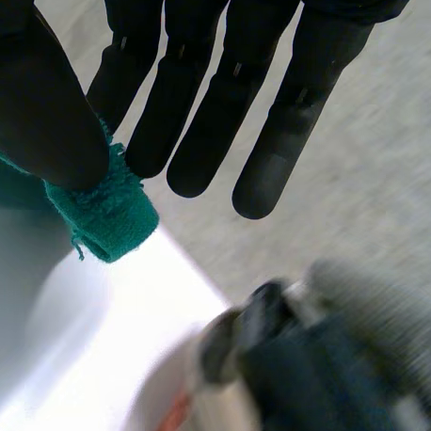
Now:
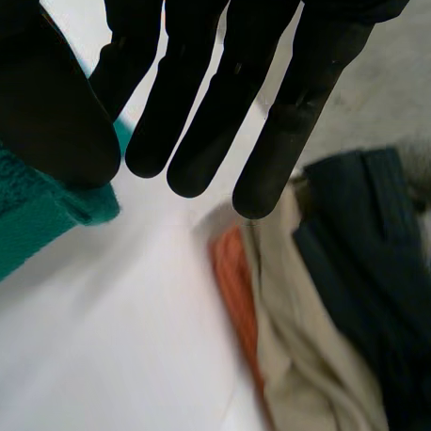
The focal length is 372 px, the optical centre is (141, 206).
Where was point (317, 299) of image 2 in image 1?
out of view
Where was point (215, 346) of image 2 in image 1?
out of view
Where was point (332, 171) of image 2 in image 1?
[279, 360]
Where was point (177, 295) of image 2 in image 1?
out of view
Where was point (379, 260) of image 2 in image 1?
out of view
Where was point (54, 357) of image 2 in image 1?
out of view
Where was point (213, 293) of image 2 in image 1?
out of view
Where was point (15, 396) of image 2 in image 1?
out of view
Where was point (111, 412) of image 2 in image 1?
out of view
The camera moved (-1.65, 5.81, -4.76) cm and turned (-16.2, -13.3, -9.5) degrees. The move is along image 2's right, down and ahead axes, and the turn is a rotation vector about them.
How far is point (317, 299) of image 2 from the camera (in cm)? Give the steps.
Same point in image 1: out of view, so can't triangulate
Estimated depth ≈ 23.2 cm
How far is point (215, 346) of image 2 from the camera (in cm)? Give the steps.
Same point in image 1: out of view, so can't triangulate
Estimated depth ≈ 27.7 cm
